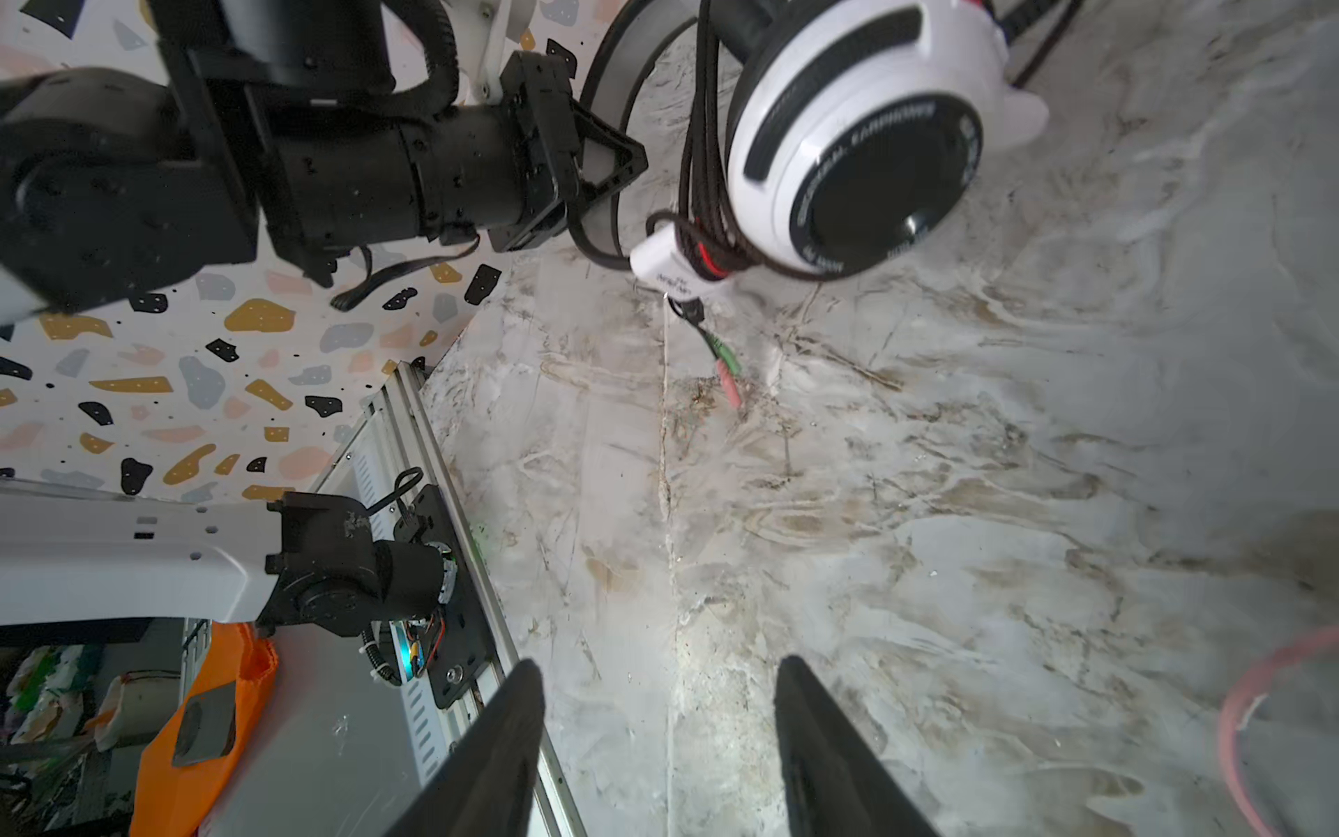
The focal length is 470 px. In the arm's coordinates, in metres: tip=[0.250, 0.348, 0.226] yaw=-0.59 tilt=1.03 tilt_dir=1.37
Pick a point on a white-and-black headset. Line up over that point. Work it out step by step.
White-and-black headset: pixel (876, 100)
Where the gripper would land: (859, 666)
Error right in the picture ≈ 0.067 m
Error up in the picture ≈ 0.145 m
Picture right, in the arm's axes = (cos(yaw), sin(yaw)) = (cos(-0.59), sin(-0.59)) = (0.831, -0.556)
Picture up, in the arm's axes = (-sin(yaw), cos(yaw)) = (0.556, 0.831)
Move = error right × picture right + error up × picture up = 0.067 × (0.831, -0.556) + 0.145 × (0.556, 0.831) = (0.136, 0.083) m
New position = tip + move = (0.250, 0.348) + (0.136, 0.083) = (0.386, 0.431) m
Length of the move = √(0.136² + 0.083²) = 0.159 m
Already lined up (within 0.02 m)? 0.159 ≥ 0.02, so no
